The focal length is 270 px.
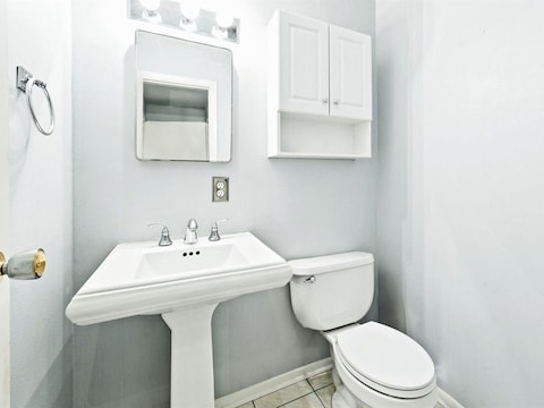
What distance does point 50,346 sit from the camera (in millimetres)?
1005

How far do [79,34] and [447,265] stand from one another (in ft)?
6.26

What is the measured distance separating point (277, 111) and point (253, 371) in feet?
4.38

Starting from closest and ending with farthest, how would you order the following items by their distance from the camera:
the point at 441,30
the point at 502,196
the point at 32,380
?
the point at 32,380 < the point at 502,196 < the point at 441,30

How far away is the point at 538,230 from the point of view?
940 mm

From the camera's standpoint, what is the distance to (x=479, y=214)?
1135mm

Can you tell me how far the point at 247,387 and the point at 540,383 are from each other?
126 cm

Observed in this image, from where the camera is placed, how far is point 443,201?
1.30 meters

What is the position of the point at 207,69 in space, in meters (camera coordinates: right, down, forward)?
(-0.29, -0.63, 1.32)

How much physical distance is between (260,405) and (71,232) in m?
1.19

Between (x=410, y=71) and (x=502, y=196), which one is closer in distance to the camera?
(x=502, y=196)

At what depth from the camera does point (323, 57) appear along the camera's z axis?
1.39m

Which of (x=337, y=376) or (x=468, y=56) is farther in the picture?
(x=337, y=376)

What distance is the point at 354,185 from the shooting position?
66.0 inches

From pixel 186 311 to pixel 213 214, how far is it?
48 centimetres

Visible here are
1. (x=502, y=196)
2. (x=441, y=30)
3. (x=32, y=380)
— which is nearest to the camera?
(x=32, y=380)

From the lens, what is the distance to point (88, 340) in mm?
1215

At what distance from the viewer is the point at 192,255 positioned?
1200 mm

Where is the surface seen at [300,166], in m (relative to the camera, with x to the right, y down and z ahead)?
(0.17, -0.21, 1.53)

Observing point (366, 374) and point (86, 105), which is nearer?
point (366, 374)

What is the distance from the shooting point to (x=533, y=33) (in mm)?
945

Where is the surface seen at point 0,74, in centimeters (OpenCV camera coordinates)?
(-45, -22, 51)

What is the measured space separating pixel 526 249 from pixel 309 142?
1.10 metres
